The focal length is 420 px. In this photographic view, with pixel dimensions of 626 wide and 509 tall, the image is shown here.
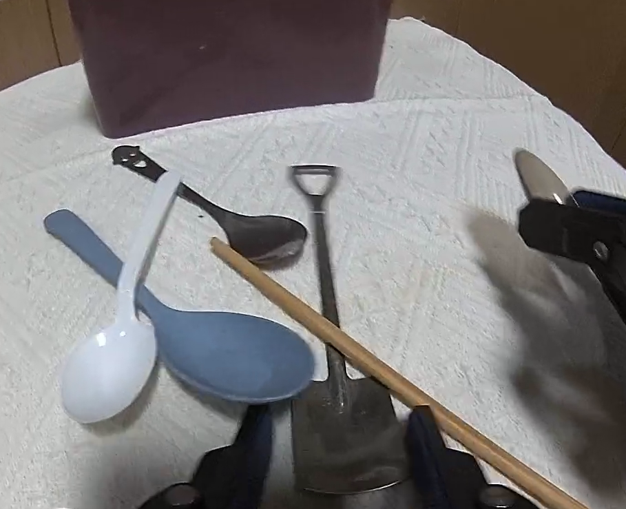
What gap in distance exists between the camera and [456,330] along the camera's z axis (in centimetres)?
14.4

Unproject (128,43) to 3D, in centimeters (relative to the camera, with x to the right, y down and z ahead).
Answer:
(-9.6, -11.2, 18.7)

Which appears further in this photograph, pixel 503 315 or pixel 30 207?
pixel 30 207

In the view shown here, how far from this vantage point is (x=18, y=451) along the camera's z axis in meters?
0.102

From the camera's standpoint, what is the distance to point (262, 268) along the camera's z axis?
0.158 m

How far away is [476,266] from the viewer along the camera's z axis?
0.166m

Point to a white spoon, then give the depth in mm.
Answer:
(109, 368), 122 mm

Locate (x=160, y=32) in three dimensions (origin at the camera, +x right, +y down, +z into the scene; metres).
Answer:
(-0.080, -0.117, 0.188)

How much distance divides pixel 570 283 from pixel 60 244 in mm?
226

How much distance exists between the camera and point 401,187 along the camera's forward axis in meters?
0.197

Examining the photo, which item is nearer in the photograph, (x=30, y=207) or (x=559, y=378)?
(x=559, y=378)

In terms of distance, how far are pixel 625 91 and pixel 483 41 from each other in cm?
35.6

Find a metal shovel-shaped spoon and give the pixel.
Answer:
[347, 438]

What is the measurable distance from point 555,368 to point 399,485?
0.076 metres

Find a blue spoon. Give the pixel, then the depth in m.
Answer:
(240, 355), 0.122 m

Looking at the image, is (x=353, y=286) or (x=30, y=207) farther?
(x=30, y=207)

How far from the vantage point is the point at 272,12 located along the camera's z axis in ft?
0.650

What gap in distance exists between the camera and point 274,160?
206 mm

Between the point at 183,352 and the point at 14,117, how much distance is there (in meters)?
0.260

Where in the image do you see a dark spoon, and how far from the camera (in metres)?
(266, 242), 0.165 metres

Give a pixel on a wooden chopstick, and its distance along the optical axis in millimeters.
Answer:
(370, 368), 128 millimeters

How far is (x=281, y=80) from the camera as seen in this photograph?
23.0cm
